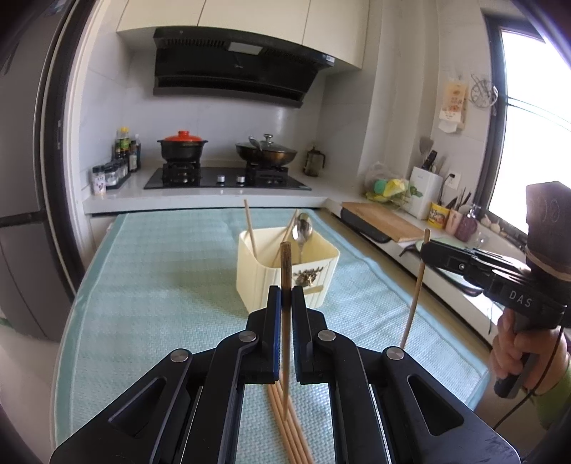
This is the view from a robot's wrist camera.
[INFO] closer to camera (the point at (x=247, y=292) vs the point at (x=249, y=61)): The point at (x=247, y=292)
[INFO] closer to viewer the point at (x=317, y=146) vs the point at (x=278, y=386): The point at (x=278, y=386)
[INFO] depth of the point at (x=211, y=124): 1126 mm
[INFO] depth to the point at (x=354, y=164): 1096 mm
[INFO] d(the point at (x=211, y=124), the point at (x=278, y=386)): 1296 mm
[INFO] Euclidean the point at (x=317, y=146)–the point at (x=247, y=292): 1275 mm
